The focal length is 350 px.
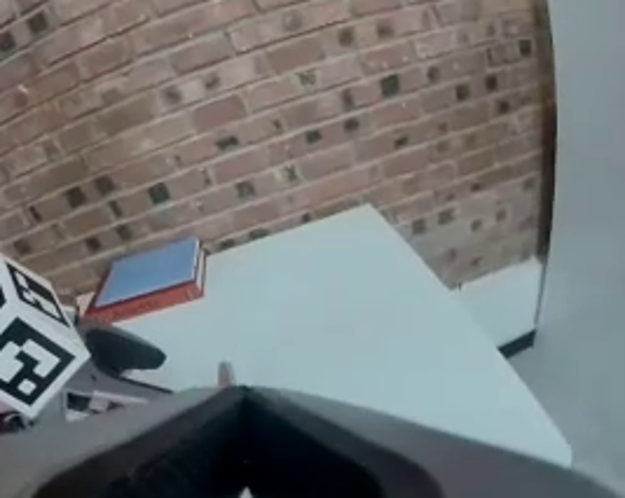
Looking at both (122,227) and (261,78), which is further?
(122,227)

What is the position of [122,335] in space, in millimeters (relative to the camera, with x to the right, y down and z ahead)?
(-190, 92, 326)

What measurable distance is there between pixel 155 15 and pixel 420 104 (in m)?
0.57

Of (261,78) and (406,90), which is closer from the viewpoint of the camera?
(261,78)

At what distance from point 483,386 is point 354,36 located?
2.070ft

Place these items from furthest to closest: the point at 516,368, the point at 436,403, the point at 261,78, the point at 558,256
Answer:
the point at 516,368
the point at 558,256
the point at 261,78
the point at 436,403

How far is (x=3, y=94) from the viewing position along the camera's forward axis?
501mm

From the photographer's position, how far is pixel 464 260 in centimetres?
99.0

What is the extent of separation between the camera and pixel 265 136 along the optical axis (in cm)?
68.8

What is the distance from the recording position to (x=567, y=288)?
927 millimetres

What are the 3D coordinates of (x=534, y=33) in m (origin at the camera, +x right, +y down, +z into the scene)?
(0.551, -0.497, 0.710)

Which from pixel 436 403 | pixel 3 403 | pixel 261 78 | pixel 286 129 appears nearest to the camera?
pixel 3 403

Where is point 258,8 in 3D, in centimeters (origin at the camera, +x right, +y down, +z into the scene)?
(-8.8, -44.3, 56.1)

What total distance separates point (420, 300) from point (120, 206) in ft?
2.00

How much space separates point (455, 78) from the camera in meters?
0.72

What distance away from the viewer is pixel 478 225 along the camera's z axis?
3.080 ft

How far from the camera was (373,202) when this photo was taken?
823 mm

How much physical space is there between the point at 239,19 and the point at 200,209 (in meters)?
0.39

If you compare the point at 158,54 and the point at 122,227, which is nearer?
the point at 158,54

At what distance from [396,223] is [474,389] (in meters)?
0.53

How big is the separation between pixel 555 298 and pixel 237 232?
0.94 metres

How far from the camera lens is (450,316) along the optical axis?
0.48 metres

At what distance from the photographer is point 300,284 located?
62.0 centimetres
